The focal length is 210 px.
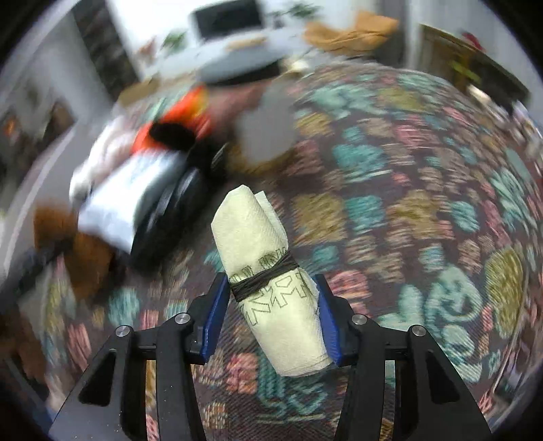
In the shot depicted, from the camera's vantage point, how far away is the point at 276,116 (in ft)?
0.578

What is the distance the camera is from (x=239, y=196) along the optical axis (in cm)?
12.5

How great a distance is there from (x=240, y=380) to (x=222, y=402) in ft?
0.084

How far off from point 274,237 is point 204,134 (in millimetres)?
136

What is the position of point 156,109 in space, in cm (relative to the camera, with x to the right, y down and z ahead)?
(-27.0, -27.6, 39.6)

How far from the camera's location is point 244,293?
107mm

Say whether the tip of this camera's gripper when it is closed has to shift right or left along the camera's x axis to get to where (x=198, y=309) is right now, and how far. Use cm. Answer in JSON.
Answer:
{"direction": "left", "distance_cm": 3.3}

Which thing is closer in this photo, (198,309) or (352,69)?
(198,309)

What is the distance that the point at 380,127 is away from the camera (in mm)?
237

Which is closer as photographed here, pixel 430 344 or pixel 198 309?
pixel 430 344

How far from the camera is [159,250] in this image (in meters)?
0.183

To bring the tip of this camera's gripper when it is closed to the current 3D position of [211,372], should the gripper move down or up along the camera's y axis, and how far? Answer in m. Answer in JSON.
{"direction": "down", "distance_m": 0.075}

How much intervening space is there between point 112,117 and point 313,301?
3385mm

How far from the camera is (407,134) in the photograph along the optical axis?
225 mm

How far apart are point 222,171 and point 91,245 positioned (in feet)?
0.538

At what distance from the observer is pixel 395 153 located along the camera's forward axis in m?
0.207

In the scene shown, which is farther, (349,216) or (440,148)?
(440,148)

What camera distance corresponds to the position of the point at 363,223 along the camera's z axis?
6.70 inches

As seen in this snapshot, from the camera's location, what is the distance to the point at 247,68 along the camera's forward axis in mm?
126

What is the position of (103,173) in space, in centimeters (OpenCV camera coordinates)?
(-24.5, -7.5, 23.3)

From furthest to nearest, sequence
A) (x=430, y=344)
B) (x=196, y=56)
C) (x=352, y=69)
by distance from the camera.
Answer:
(x=196, y=56), (x=352, y=69), (x=430, y=344)

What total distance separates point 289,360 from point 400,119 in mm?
334

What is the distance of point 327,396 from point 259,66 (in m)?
0.246

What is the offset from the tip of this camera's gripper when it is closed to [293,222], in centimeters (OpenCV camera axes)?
(2.0, -3.9, 5.3)

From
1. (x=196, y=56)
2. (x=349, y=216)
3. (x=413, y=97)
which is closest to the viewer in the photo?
(x=349, y=216)

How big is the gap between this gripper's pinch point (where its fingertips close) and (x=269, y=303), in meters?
0.030

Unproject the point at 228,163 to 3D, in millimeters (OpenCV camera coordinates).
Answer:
(-42, -65, 212)
